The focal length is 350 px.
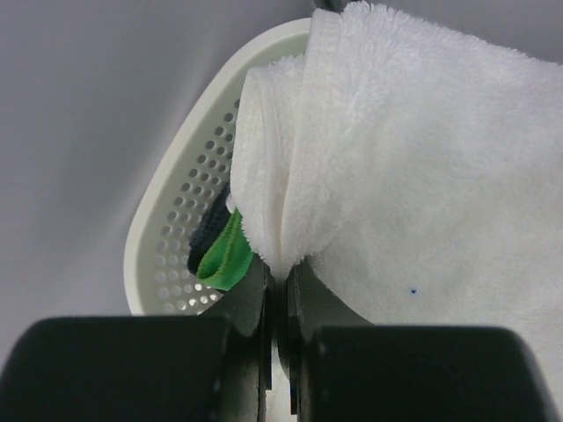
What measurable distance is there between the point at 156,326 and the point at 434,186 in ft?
0.516

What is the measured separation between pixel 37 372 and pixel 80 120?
0.175 metres

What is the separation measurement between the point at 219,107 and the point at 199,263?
4.28 inches

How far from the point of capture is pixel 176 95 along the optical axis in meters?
0.219

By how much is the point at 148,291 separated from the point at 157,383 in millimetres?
224

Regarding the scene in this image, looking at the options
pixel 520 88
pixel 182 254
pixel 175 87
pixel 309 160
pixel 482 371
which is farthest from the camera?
pixel 182 254

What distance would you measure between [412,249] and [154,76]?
6.67 inches

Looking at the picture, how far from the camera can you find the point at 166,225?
0.243 m

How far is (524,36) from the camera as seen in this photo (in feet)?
0.694

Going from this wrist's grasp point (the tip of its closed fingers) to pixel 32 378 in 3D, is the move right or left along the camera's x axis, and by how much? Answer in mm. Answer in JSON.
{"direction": "left", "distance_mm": 21}

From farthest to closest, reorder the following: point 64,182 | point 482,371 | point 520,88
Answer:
point 64,182 > point 520,88 > point 482,371

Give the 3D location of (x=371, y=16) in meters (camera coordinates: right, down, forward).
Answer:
(0.034, -0.079, 0.138)

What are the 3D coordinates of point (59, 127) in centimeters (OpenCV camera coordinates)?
(-11.0, -4.2, 16.6)

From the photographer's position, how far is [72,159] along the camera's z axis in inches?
7.13

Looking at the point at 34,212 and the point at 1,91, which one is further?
the point at 34,212

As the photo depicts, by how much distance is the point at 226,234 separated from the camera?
22.8 cm

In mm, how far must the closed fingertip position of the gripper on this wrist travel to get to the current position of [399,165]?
68

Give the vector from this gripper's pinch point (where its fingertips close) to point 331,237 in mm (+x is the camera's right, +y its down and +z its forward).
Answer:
(21, -8, 0)

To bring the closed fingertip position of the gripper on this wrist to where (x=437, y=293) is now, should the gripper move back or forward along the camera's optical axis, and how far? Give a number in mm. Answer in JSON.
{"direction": "forward", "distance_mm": 21}

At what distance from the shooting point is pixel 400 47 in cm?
14.3

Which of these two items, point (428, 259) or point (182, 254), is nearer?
point (428, 259)

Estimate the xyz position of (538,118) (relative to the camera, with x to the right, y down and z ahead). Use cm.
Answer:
(12.4, -4.6, 16.7)

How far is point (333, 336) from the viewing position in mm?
33

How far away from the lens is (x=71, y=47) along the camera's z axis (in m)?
0.151

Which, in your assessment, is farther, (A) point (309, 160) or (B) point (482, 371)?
(A) point (309, 160)

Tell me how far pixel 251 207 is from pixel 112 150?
122 millimetres

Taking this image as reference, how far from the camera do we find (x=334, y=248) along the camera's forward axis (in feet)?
0.508
